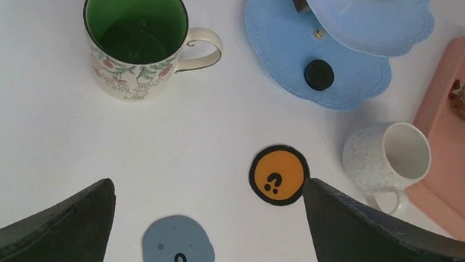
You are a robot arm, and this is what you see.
**Question:** A puck slides from the green mug at <136, 19> horizontally toward the right border of the image. Will it go over the image's central vertical line?
**Answer:** yes

**Question:** If motion from the green mug at <136, 19>'s position to the cream mug at <378, 173>'s position continued one more equal step, would it end up to the right or left of the cream mug at <378, 173>?
**Answer:** right

**Question:** If this photo were rotated a quarter turn clockwise, which part would the cream mug at <378, 173> end up in, bottom or top?
**Answer:** bottom

